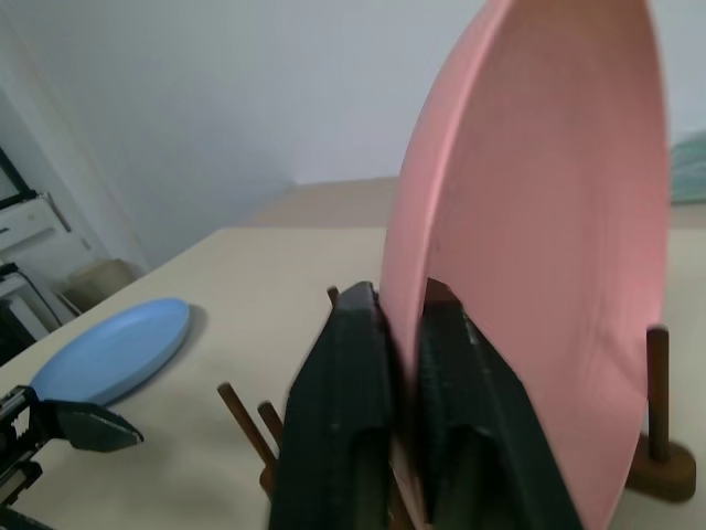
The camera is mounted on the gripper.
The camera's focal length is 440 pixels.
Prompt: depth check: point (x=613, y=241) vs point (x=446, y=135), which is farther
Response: point (x=613, y=241)

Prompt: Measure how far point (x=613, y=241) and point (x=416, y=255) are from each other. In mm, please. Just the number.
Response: 166

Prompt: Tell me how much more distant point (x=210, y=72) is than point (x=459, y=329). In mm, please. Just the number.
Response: 809

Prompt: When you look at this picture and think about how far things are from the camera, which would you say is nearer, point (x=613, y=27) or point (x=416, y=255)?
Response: point (x=416, y=255)

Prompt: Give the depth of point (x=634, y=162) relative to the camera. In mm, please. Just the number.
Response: 184

